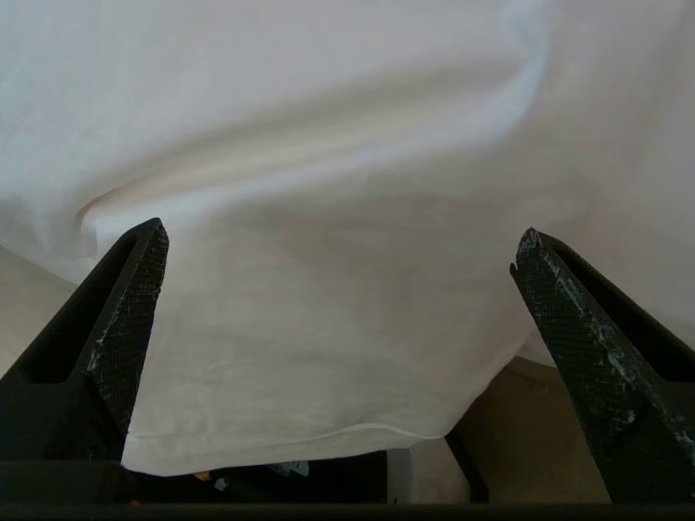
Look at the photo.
Tell me how far into the scene the spot at (614, 374) sits, measured from the camera. (in inches) Round it. Number only. -> 3
Along the viewing direction, how far away is the spot at (677, 217)? (in inches) Round it. Number only. -> 7
Quick one: depth of the spot at (596, 401)? (in inches) Round it. Number only. -> 4
Seen from the camera, which is farther off, the spot at (79, 379) or the spot at (672, 294)? -> spot at (672, 294)
Say how far the spot at (596, 401) is from the spot at (79, 379). (in inches) Round it. Number only. -> 4
Identify whichever of the spot at (33, 458) and the spot at (657, 75) lies farther from the camera. -> spot at (657, 75)
What's the spatial distance between the spot at (677, 217) and the spot at (33, 458)? (in inches) Round it. Number only. -> 9
How far apart, point to point, are the spot at (614, 374) and the spot at (657, 75)? (in inches) Round it. Number only. -> 6
